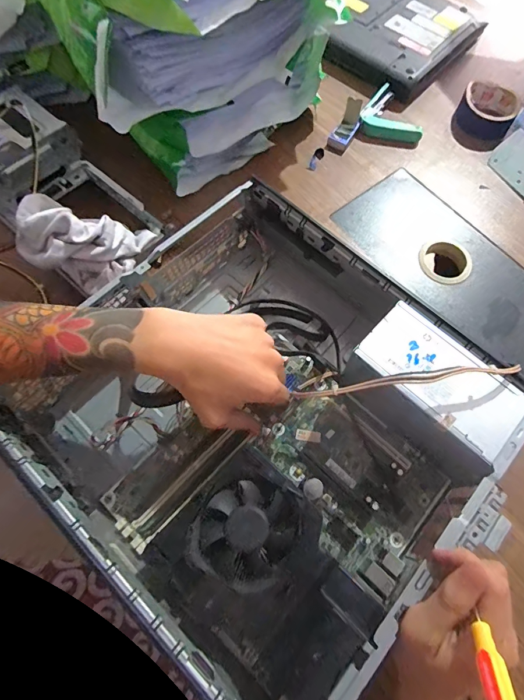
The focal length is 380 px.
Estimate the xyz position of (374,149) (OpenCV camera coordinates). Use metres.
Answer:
(0.171, -0.299, 0.547)

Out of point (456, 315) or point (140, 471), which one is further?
point (456, 315)

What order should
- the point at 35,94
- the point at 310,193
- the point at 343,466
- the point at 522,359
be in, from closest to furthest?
the point at 343,466 < the point at 522,359 < the point at 310,193 < the point at 35,94

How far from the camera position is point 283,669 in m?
0.304

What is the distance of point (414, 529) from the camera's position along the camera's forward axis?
1.155 ft

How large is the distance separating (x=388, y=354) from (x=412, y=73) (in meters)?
0.513

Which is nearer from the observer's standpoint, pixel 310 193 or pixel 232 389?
pixel 232 389

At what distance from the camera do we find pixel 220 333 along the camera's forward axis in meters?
0.298

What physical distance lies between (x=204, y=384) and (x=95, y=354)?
0.267ft

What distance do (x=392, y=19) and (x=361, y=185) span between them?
342 mm

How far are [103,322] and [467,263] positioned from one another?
43.6cm

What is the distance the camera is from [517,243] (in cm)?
48.0

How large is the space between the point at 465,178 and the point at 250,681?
647 mm

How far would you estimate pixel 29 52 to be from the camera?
532 millimetres

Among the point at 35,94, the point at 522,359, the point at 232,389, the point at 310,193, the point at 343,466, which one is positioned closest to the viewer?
the point at 232,389

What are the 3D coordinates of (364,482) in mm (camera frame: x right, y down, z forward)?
(106, 135, 371)

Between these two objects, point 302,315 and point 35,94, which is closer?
point 302,315

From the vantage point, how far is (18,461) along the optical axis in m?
0.317

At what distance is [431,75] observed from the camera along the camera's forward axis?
1.920 ft

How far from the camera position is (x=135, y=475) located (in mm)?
392

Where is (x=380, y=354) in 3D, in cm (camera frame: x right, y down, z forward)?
(10.8, 0.5, 32.6)

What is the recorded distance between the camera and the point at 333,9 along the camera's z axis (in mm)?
417

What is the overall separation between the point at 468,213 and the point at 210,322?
1.392 feet
